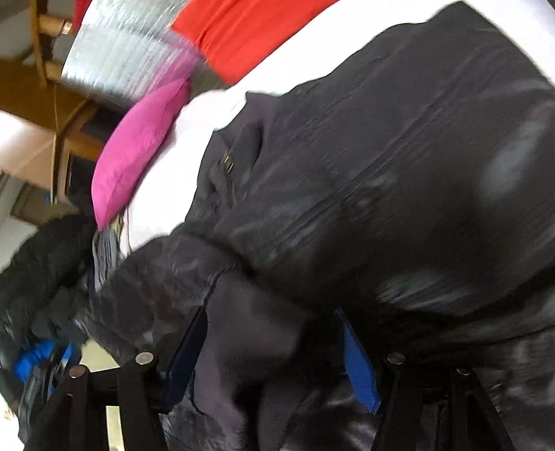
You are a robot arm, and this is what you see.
### Taking the spot at pixel <382, 276> as the reference, how far behind it is the spot at pixel <89, 164> in depth? Use a full sentence.
Behind the spot at pixel <382, 276>, at a greater camera distance, sits the spot at pixel <89, 164>, by 0.632m.

### Has the spot at pixel <171, 89> got more than 1m of space between it and the camera?
no

### At what distance from the camera does the spot at pixel <85, 231> appear? Use a full sentence.
Looking through the camera, the spot at pixel <85, 231> is about 0.623m away.

### Need depth of the spot at pixel <351, 296> from the camera. Tell me briefly.
The spot at pixel <351, 296> sits 0.111m from the camera.

### how far away is the spot at pixel <376, 384> from the camera in this shot
Use a full sentence.
Along the camera's viewing axis, the spot at pixel <376, 384> is 0.062m out.

### I'm wondering how far the spot at pixel <382, 276> is from the spot at pixel <351, 296>. Use a full sentence.
The spot at pixel <351, 296> and the spot at pixel <382, 276> sit about 0.018m from each other.

### What's the z-distance of the spot at pixel <112, 115> from the camera? Tell me briefly.
The depth of the spot at pixel <112, 115> is 0.772m.

